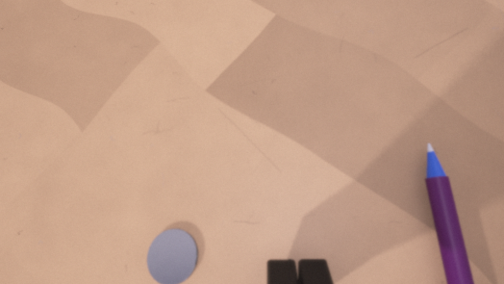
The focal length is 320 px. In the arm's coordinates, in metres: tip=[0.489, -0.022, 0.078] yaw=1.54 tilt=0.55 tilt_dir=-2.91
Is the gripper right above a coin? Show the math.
Coin: at (172, 257)
Going straight down, the gripper lands at: (297, 273)
Gap right in the picture ≈ -0.047 m
Gap up in the picture ≈ 0.006 m
Picture right, in the arm's axes = (cos(yaw), sin(yaw)) = (cos(1.54), sin(1.54)) = (0.031, 1.000)
Picture up, in the arm's axes = (-sin(yaw), cos(yaw)) = (-1.000, 0.031)
Move = gap right * picture right + gap up * picture up = -0.047 * (0.031, 1.000) + 0.006 * (-1.000, 0.031) = (-0.007, -0.047) m
New position = tip + move = (0.489, -0.022) + (-0.007, -0.047) = (0.482, -0.069) m
Distance to move = sqrt((-0.007)^2 + (-0.047)^2) = 0.048 m
Lined up (within 0.02 m)? 0.048 >= 0.02, so no
